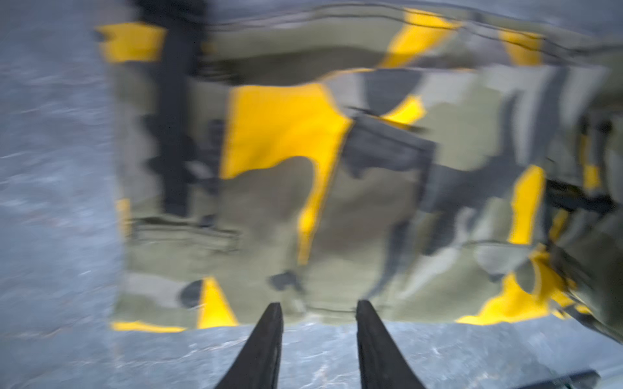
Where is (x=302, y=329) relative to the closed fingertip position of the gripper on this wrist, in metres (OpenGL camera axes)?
(-0.009, -0.065, -0.102)

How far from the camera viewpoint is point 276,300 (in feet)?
0.468

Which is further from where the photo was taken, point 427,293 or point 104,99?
point 427,293

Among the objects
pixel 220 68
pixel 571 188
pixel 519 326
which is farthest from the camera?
pixel 519 326

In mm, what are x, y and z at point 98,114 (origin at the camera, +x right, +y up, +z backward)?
(-118, 39, -119)

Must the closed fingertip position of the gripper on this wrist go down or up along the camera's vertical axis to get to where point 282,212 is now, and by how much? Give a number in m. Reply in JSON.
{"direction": "up", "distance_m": 0.039}

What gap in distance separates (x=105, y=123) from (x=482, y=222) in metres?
0.253

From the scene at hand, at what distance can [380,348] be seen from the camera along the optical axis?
0.067m

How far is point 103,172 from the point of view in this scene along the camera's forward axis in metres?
0.127

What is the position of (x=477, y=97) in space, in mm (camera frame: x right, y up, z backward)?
(99, 53, -132)

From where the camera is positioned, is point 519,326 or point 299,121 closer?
point 299,121

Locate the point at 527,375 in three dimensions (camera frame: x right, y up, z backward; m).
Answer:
(0.319, -0.257, -0.326)

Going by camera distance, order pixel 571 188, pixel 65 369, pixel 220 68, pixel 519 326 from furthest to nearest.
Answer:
pixel 519 326 > pixel 571 188 > pixel 65 369 > pixel 220 68

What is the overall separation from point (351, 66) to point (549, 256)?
0.253 meters

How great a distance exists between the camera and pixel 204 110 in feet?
0.355

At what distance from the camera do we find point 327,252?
0.143 metres

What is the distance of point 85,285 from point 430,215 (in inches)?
9.12

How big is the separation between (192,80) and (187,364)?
0.200 meters

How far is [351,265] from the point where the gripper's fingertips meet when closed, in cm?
6.1

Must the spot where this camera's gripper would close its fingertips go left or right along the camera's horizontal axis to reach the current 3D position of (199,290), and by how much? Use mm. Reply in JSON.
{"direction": "left", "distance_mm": 68}

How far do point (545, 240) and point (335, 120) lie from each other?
0.769 ft

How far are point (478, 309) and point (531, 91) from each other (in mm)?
161

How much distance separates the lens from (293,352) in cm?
20.2

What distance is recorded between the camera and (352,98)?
11.7 cm

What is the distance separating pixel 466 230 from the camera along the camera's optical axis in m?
0.163

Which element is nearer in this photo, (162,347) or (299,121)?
(299,121)

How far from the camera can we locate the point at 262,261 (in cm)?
13.4
